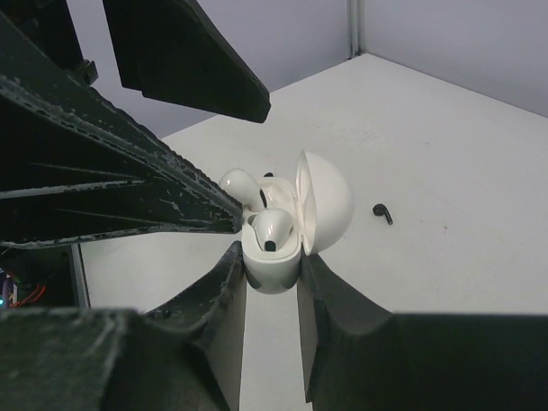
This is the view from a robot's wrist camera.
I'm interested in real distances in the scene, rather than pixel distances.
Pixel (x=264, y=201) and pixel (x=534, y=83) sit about 63.1 cm from each other.
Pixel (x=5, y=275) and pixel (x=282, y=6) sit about 71.1 cm from each other.
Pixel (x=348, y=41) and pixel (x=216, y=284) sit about 91.6 cm from each other.
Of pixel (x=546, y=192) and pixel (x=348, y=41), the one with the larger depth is pixel (x=348, y=41).
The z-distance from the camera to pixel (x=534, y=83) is 55.8 cm.
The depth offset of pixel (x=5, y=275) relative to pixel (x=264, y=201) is 35.2 cm.
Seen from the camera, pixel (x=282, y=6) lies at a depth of 75.4 cm.
